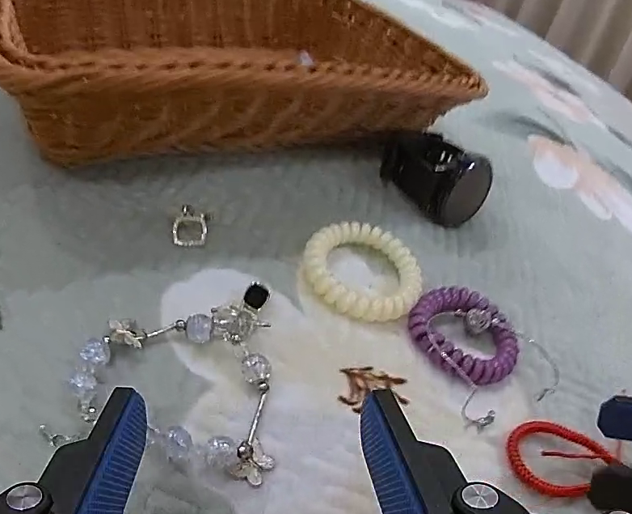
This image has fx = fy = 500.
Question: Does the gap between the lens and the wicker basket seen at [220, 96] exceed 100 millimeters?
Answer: Yes.

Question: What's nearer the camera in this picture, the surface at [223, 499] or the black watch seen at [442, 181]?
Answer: Closer: the surface at [223, 499]

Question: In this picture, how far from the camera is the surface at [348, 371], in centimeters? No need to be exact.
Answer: The camera is 18 centimeters from the surface at [348, 371].

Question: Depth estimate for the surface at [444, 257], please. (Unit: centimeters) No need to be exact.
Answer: It's 25 centimeters away.

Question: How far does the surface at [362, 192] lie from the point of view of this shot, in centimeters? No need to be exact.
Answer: It's about 27 centimeters away.

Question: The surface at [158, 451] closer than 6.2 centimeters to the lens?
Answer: No.

